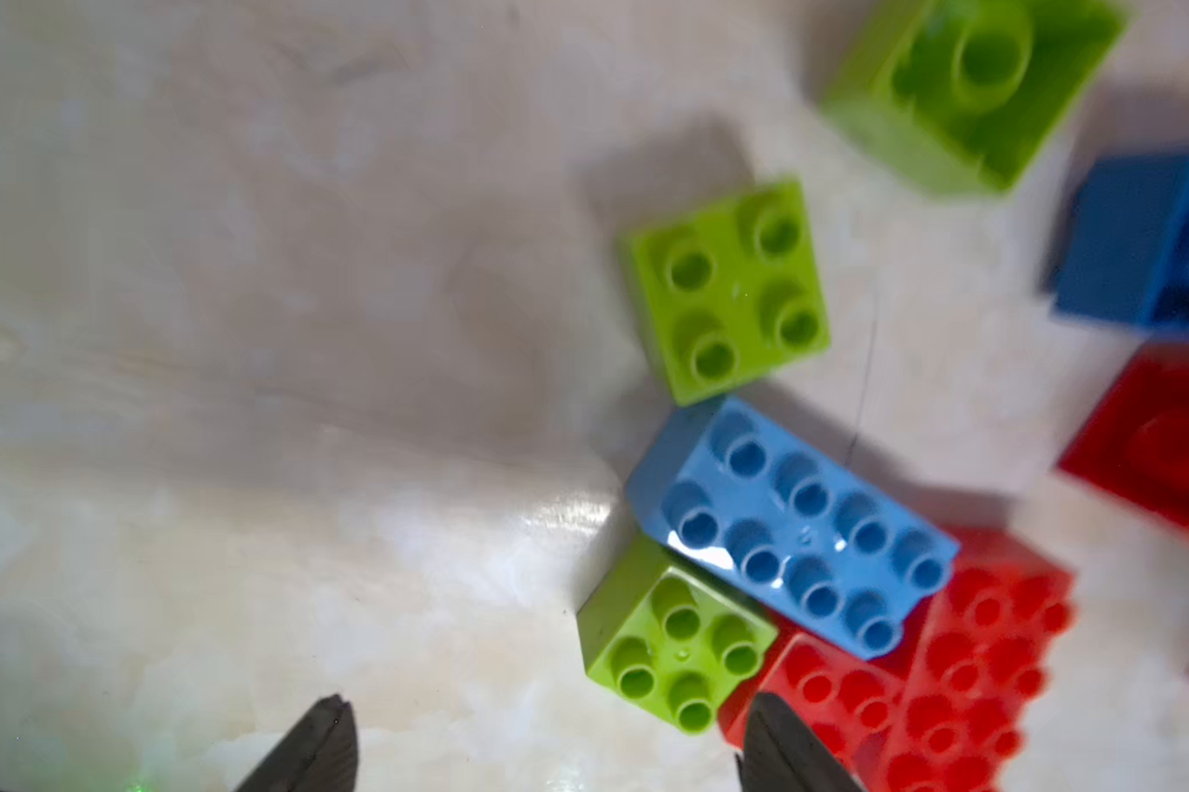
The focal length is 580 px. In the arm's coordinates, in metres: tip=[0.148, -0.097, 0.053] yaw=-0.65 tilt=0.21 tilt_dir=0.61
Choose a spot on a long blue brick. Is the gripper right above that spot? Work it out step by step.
Long blue brick: at (791, 526)
Where the gripper would land: (526, 570)
Offset right in the picture: about 0.055 m
Offset up in the picture: about 0.019 m
Picture right, in the arm's axes = (cos(yaw), sin(yaw)) = (cos(-0.65), sin(-0.65)) = (0.796, -0.605)
Picture up, in the arm's axes = (-sin(yaw), cos(yaw)) = (0.605, 0.796)
Move = offset right * picture right + offset up * picture up = 0.055 * (0.796, -0.605) + 0.019 * (0.605, 0.796) = (0.055, -0.018) m
New position = tip + move = (0.148, -0.097) + (0.055, -0.018) = (0.203, -0.115) m
Length of the move = sqrt(0.055^2 + (-0.018)^2) = 0.058 m
Lined up (within 0.02 m)? 0.058 >= 0.02, so no
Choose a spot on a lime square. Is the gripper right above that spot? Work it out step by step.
Lime square: at (677, 636)
Where the gripper would land: (526, 570)
Offset right in the picture: about 0.031 m
Offset up in the picture: about -0.003 m
Picture right, in the arm's axes = (cos(yaw), sin(yaw)) = (cos(-0.65), sin(-0.65)) = (0.796, -0.605)
Picture up, in the arm's axes = (-sin(yaw), cos(yaw)) = (0.605, 0.796)
Move = offset right * picture right + offset up * picture up = 0.031 * (0.796, -0.605) + (-0.003) * (0.605, 0.796) = (0.023, -0.021) m
New position = tip + move = (0.148, -0.097) + (0.023, -0.021) = (0.171, -0.118) m
Length of the move = sqrt(0.023^2 + (-0.021)^2) = 0.031 m
Lined up (within 0.02 m)? 0.031 >= 0.02, so no
